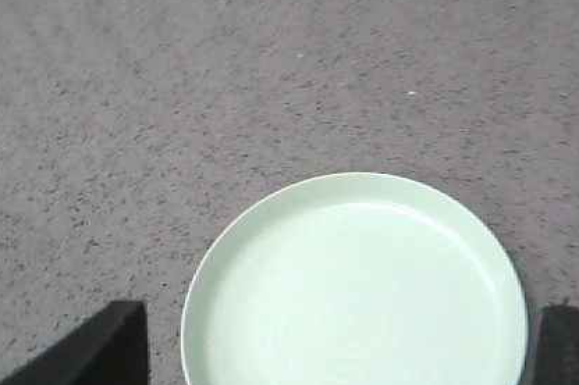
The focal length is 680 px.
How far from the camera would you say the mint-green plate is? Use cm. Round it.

39

